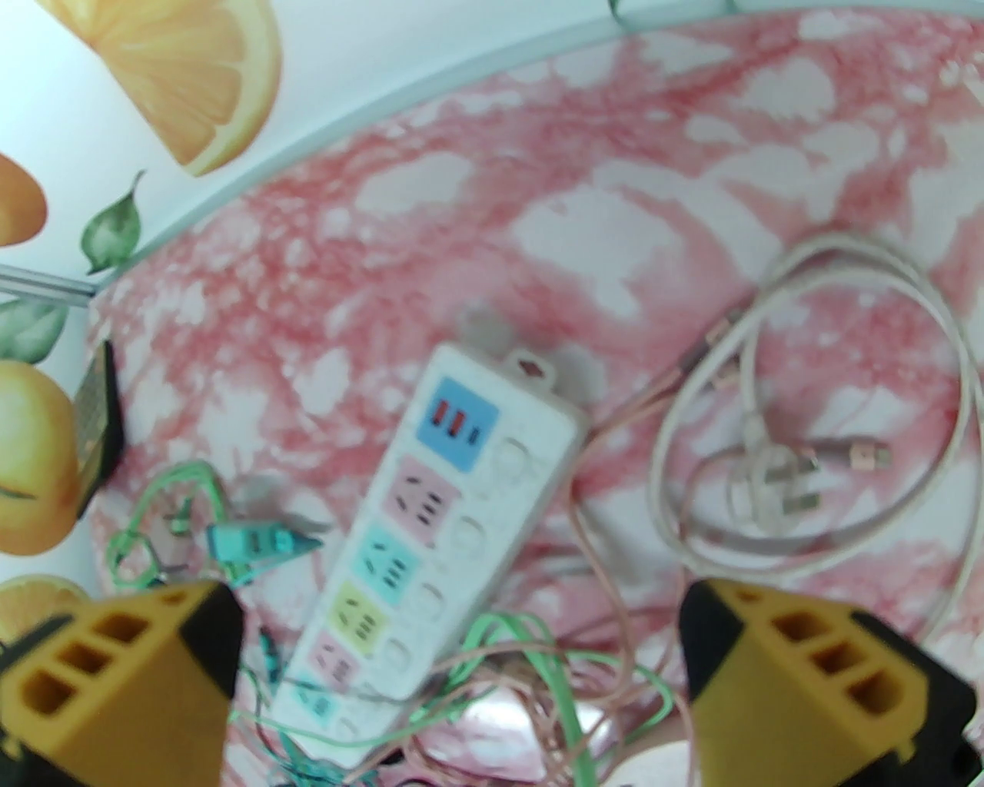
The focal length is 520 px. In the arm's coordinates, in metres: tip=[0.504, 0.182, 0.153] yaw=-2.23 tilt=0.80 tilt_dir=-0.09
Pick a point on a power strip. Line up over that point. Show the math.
Power strip: at (477, 460)
Where the gripper would land: (627, 530)
Error right in the picture ≈ -0.061 m
Error up in the picture ≈ 0.035 m
Picture right, in the arm's axes = (cos(yaw), sin(yaw)) = (cos(-2.23), sin(-2.23)) = (-0.612, -0.790)
Picture up, in the arm's axes = (-sin(yaw), cos(yaw)) = (0.790, -0.612)
Move = error right * picture right + error up * picture up = -0.061 * (-0.612, -0.790) + 0.035 * (0.790, -0.612) = (0.065, 0.027) m
Target = tip + move = (0.504, 0.182) + (0.065, 0.027) = (0.569, 0.209) m
Distance to move = sqrt(0.065^2 + 0.027^2) = 0.070 m
Already lined up (within 0.02 m)? 0.070 >= 0.02, so no
